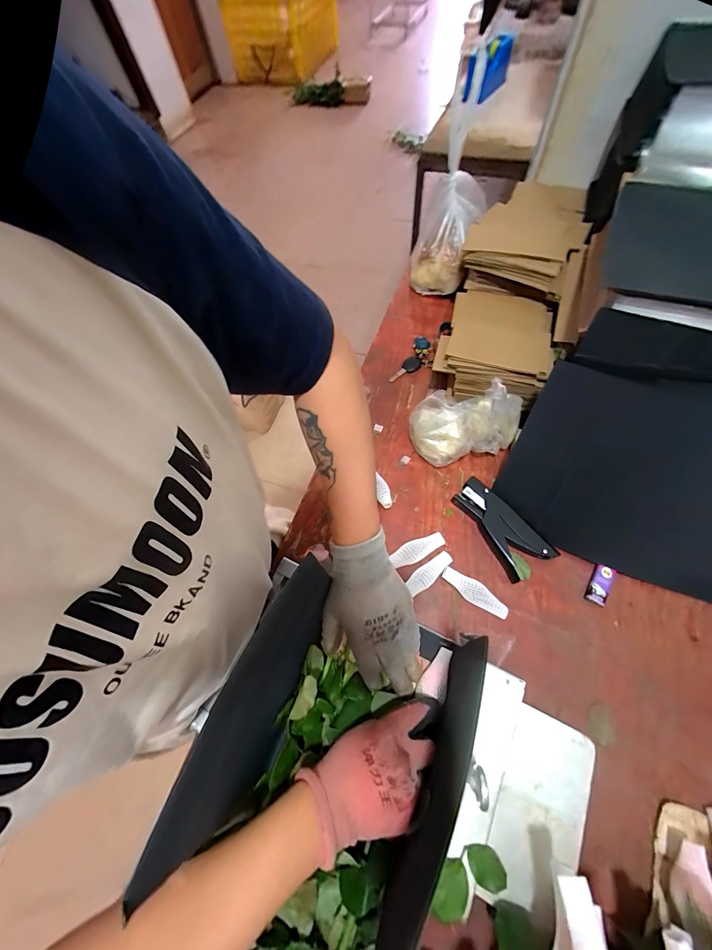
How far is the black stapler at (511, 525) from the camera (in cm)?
48.3
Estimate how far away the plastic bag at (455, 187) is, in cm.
63.8
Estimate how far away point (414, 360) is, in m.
0.62
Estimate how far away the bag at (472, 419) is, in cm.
49.5
